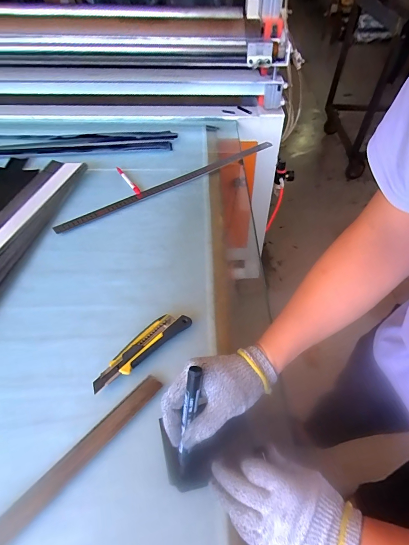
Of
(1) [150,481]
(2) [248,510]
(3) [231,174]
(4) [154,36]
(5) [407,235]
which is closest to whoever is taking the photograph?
(2) [248,510]

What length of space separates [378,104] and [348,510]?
7.412ft

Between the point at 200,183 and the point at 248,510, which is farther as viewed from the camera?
the point at 200,183

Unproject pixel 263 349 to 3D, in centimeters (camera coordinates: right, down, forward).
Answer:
(6.9, 9.0, 33.3)

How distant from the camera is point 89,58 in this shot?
0.963 meters

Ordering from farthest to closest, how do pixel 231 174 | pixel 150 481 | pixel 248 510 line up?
pixel 231 174 → pixel 150 481 → pixel 248 510

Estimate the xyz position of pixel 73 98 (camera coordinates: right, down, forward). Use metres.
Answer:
(-0.419, -0.558, 1.075)

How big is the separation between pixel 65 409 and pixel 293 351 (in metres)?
0.322

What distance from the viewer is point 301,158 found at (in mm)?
2468

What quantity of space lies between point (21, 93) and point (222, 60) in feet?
2.159

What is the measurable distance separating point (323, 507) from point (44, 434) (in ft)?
1.154

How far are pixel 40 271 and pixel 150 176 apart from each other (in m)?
0.478

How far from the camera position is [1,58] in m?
1.020

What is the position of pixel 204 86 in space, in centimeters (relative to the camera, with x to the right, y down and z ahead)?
(0.8, -57.4, 100.3)

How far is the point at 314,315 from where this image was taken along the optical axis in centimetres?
33.6

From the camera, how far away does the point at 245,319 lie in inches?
60.22

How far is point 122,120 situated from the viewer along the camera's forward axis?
104.1 centimetres

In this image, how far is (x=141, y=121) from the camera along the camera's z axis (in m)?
1.005

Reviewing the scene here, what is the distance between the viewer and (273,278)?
163.0 cm

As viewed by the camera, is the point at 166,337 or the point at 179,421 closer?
the point at 179,421

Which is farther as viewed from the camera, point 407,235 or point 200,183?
point 200,183

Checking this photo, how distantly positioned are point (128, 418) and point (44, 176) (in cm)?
63.2

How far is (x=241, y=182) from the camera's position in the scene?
1.201m
